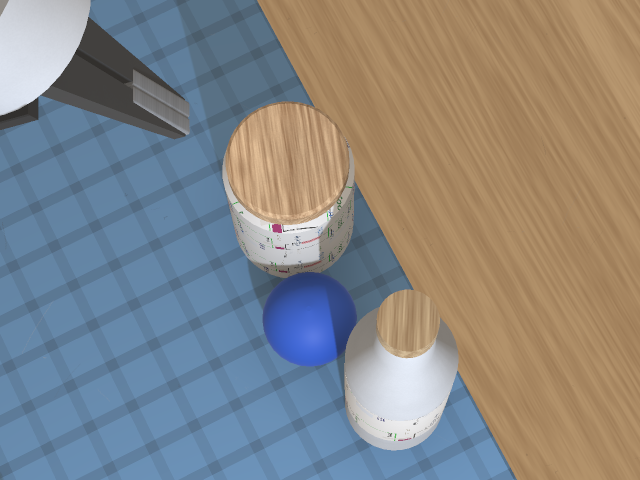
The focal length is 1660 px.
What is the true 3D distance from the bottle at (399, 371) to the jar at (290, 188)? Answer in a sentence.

The Euclidean distance from the bottle at (399, 371) to the jar at (290, 188) measures 134 millimeters.

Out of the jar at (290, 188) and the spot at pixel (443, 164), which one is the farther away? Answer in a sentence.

Between the jar at (290, 188) and the spot at pixel (443, 164), the more distant from the lens is the spot at pixel (443, 164).

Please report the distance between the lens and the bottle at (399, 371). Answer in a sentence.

The camera sees the bottle at (399, 371) at a depth of 831 millimeters.

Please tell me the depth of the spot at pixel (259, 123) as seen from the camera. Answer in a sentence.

In camera coordinates, the spot at pixel (259, 123) has a depth of 919 millimeters.

